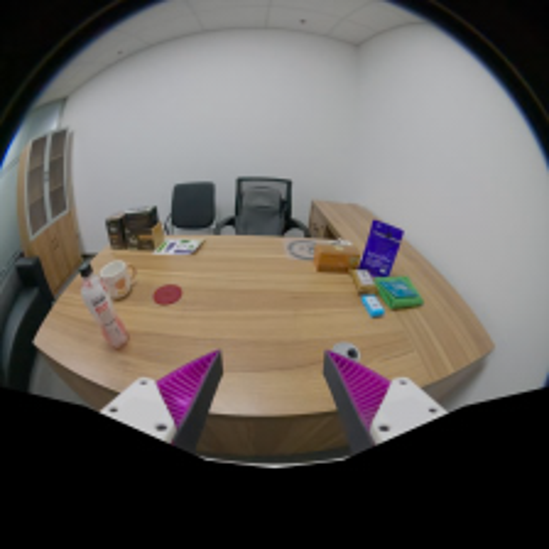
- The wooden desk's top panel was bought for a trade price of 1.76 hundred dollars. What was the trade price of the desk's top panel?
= 1.76 hundred dollars
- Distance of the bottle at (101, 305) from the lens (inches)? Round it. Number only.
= 12
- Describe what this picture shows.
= A two-fingered gripper faces a wooden office desk scattered with small items, with office chairs and a plain wall behind it.
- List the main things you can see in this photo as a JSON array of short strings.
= ["wooden desk", "bottle", "mug", "round coaster", "dark boxes", "printed sheet", "office chairs", "brown box", "upright printed card", "packet", "cabinet", "gripper fingers"]
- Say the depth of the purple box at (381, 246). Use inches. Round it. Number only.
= 27
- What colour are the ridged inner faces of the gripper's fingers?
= The ridged inner faces are bright magenta.
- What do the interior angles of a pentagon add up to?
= The interior angles of a pentagon add up to 540 degrees.
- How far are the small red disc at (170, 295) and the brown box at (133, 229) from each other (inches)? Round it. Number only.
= 15
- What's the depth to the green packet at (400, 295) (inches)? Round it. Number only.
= 23
